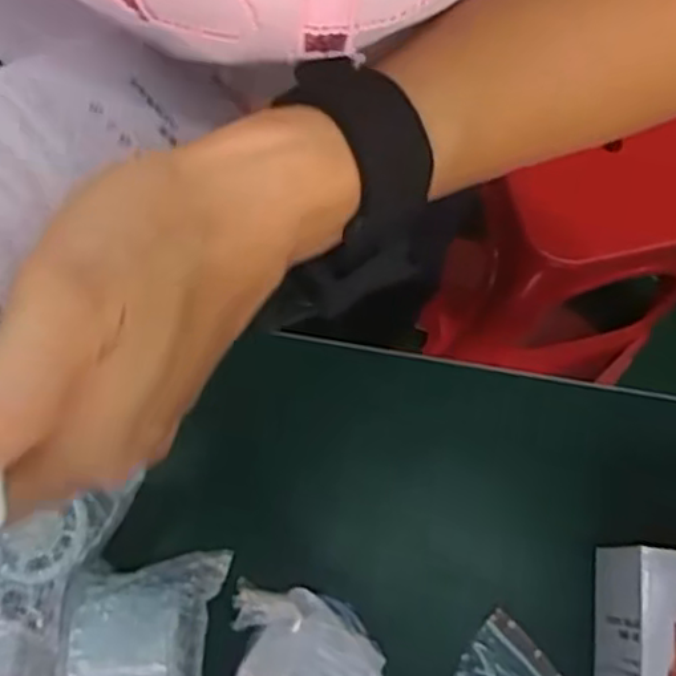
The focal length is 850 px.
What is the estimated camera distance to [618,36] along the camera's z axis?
0.894 ft

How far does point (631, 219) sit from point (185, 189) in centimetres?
79.8

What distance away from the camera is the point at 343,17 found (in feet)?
0.673

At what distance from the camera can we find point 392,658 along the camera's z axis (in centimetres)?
51.7

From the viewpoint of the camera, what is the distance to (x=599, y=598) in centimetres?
52.9

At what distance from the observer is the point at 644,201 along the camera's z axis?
0.922 metres

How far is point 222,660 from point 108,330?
36.4 centimetres

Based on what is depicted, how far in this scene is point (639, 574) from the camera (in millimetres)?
478

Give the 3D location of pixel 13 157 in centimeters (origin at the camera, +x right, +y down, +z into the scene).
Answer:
(-9.1, -5.2, 23.6)

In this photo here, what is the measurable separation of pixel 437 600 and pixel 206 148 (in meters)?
0.385

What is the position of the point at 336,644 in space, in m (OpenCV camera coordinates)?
(-0.001, 0.172, 0.509)

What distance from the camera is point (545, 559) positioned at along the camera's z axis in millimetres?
548

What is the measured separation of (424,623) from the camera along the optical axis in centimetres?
52.8

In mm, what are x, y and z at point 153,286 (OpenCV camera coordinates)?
(-44, -13, 202)

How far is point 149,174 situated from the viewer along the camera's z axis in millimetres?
214
